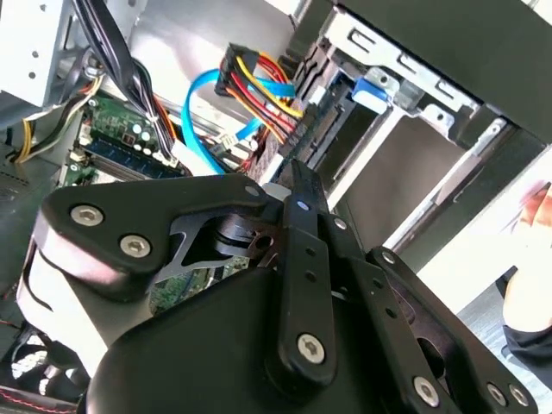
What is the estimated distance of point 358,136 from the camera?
181mm

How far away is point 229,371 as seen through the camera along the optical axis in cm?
6.0

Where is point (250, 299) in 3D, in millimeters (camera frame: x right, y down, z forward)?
(-6, 22, 77)

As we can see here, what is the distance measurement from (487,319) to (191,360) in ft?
7.007

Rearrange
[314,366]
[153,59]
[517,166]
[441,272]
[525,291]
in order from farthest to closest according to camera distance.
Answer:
[525,291], [441,272], [153,59], [517,166], [314,366]

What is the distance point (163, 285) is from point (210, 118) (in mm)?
220

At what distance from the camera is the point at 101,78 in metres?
0.279

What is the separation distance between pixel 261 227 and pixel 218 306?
4.3 cm

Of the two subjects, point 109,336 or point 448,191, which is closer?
point 109,336

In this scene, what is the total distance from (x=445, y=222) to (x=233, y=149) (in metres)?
0.176

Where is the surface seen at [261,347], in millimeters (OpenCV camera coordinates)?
(-3, 28, 68)

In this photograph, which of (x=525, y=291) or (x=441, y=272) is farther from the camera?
(x=525, y=291)

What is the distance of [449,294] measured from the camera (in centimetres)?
46.2

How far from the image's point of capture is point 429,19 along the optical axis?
134mm

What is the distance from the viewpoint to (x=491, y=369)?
0.086 m

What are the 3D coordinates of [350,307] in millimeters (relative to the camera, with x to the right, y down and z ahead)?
(20, 27, 90)

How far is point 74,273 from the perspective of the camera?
0.068m

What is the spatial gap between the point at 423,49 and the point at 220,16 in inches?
7.97

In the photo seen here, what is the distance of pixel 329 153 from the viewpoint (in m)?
0.186

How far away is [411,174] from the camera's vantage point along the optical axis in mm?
240

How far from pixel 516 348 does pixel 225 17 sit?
691 millimetres

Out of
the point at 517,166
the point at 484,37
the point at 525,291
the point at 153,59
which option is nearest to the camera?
the point at 484,37

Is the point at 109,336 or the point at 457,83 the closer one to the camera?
the point at 109,336
